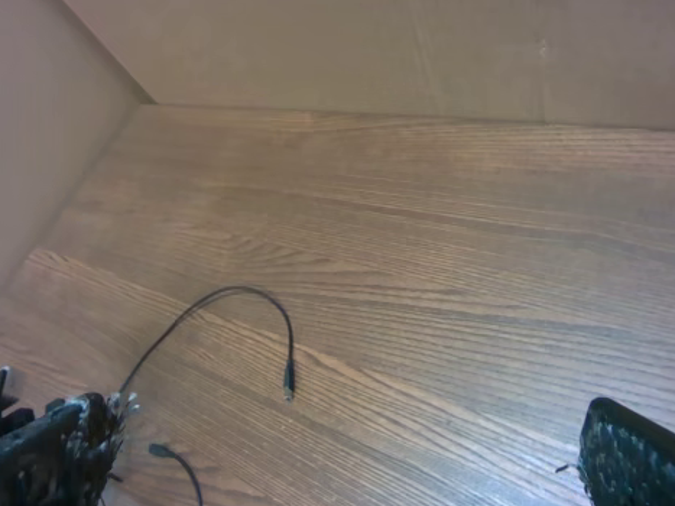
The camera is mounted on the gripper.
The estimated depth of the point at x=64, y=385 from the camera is 28 in.
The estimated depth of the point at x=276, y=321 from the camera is 24 in.
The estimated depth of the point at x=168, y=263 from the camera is 30 in.
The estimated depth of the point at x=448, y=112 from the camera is 26 in.
